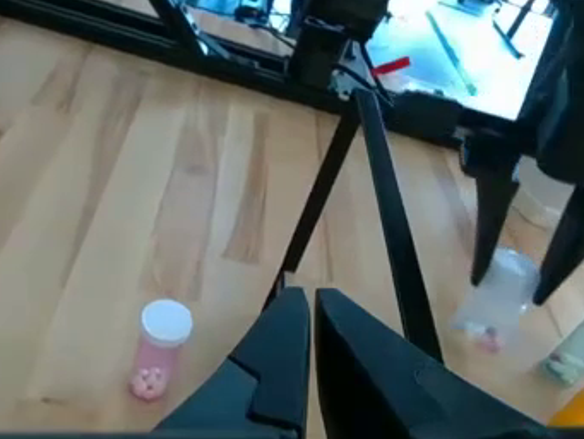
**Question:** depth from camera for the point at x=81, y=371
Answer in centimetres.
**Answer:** 31 centimeters

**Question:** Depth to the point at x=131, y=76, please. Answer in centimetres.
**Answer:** 57 centimeters

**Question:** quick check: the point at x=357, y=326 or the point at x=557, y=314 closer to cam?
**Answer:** the point at x=357, y=326

